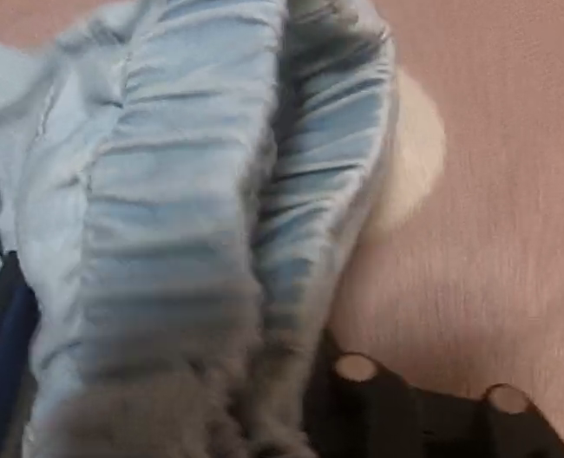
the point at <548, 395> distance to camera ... 13.0 cm.
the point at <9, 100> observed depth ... 13.6 cm.
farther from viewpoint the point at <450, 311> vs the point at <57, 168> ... The point at <450, 311>.
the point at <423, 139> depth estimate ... 16.8 cm.
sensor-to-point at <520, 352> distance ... 13.6 cm.
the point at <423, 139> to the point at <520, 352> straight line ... 7.4 cm.
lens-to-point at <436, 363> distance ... 13.7 cm.
